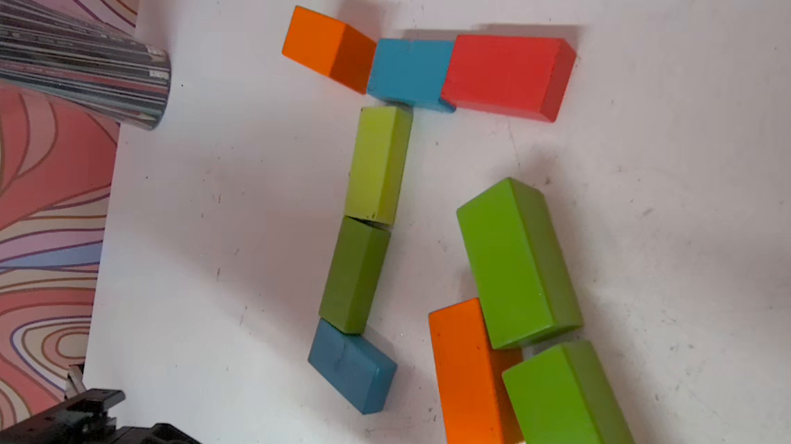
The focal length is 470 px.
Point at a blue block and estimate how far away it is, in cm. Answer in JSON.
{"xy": [348, 360], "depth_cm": 26.9}
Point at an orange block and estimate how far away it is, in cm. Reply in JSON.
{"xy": [469, 366], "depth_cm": 20.1}
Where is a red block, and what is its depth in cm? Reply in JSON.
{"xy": [505, 71], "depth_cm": 21.1}
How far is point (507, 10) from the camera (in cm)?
23.2
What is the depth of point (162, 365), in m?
0.470
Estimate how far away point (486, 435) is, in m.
0.193
